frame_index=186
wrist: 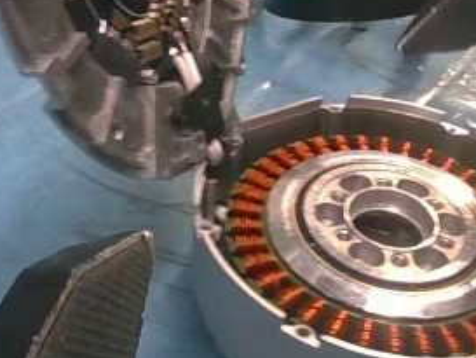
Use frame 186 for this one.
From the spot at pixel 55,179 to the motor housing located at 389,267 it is 10.3 cm.
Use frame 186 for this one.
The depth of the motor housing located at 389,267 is 14.2 cm.
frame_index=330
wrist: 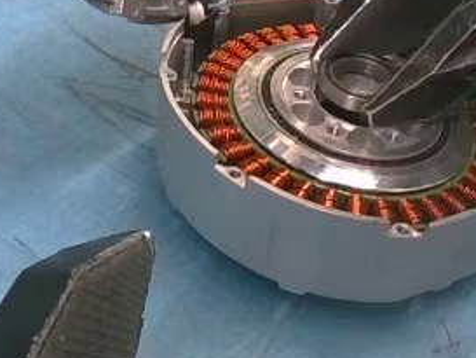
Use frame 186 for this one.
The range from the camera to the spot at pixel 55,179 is 20.0 cm.
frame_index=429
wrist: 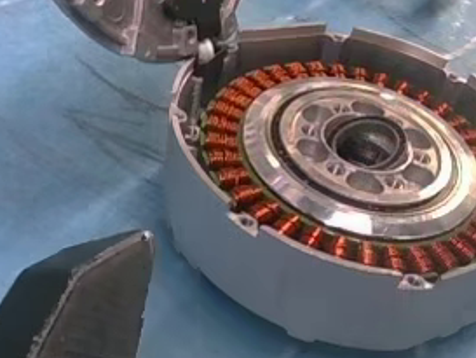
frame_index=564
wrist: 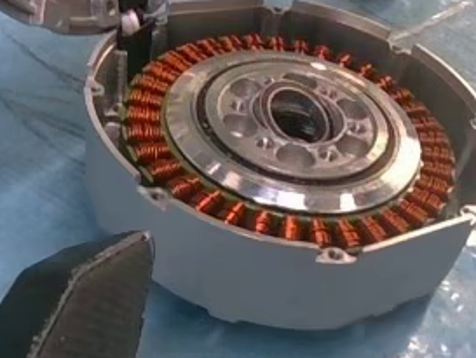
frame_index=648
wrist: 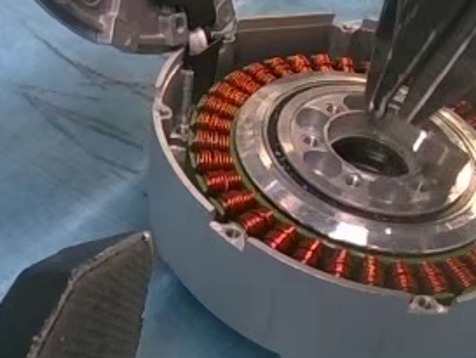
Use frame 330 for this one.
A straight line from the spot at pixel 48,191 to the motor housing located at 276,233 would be 6.3 cm long.
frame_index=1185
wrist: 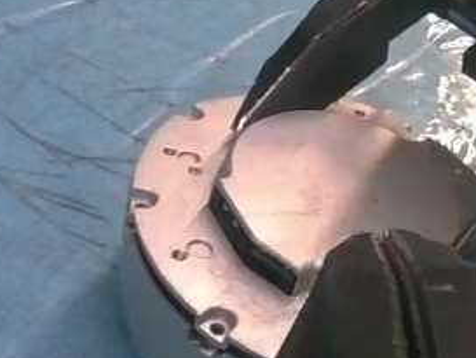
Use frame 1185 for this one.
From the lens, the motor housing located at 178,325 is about 14.1 cm away.
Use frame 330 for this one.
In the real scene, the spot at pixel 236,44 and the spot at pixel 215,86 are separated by 1.8 cm, point to point.
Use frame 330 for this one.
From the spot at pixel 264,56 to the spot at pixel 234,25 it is 1.5 cm.
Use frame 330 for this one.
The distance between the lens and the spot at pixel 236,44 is 16.9 cm.
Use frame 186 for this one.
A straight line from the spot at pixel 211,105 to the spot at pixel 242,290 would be 4.8 cm long.
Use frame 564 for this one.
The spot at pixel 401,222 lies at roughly 13.5 cm from the camera.
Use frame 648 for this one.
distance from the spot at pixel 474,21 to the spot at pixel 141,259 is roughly 7.7 cm
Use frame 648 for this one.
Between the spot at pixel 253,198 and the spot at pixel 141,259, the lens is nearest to the spot at pixel 141,259.
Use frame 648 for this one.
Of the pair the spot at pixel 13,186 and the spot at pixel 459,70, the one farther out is the spot at pixel 13,186.
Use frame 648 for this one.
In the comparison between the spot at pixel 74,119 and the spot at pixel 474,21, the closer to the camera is the spot at pixel 474,21.
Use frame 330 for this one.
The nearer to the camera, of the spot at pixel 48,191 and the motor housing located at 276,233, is the motor housing located at 276,233.
